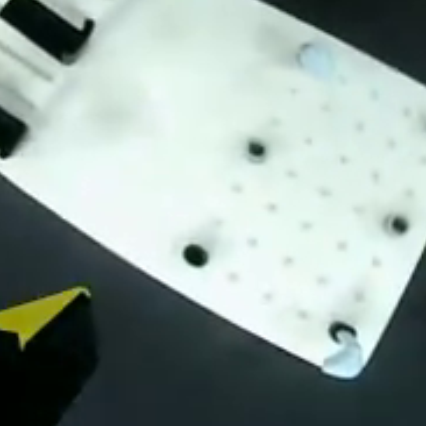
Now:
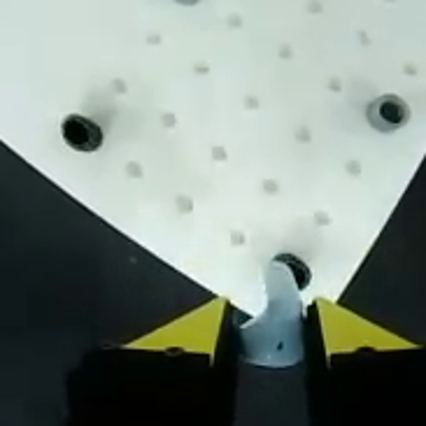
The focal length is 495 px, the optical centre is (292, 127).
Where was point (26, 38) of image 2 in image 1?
[144, 190]
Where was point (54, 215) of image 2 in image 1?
[176, 311]
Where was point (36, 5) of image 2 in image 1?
[147, 166]
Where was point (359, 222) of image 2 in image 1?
[383, 297]
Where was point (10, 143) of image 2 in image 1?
[142, 266]
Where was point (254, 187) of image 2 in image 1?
[312, 281]
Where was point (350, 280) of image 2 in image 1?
[381, 336]
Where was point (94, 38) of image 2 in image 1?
[195, 190]
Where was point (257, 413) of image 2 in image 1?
out of view
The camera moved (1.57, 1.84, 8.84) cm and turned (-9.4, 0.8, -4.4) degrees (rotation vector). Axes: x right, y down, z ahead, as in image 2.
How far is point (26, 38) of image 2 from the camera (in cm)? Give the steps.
In image 1: (144, 190)
Lens distortion: too large to triangulate
Depth ≈ 15.9 cm
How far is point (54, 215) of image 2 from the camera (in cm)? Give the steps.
In image 1: (176, 311)
Lens distortion: too large to triangulate
Depth ≈ 15.8 cm
